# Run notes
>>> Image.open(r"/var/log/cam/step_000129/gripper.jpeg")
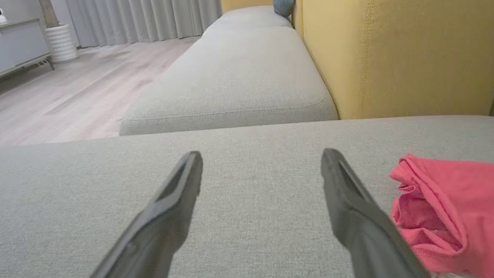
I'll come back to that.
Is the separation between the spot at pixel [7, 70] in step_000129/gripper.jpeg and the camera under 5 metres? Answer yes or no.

Yes

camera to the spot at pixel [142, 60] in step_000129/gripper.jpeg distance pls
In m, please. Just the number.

2.866

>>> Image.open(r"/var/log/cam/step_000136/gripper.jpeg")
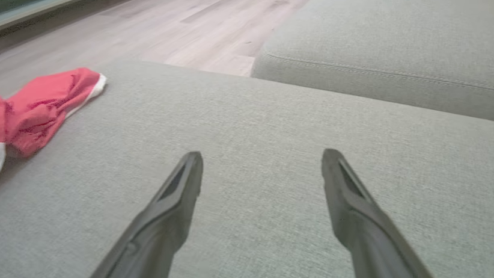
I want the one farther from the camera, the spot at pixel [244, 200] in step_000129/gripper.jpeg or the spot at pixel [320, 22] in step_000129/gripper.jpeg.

spot at pixel [320, 22] in step_000129/gripper.jpeg

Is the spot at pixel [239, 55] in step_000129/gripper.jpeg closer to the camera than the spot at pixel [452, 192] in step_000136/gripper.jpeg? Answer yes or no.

No

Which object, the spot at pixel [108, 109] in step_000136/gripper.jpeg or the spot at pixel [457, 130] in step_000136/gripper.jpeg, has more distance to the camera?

spot at pixel [108, 109] in step_000136/gripper.jpeg

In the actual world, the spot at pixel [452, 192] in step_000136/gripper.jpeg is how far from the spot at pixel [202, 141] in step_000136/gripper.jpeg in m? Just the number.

0.224

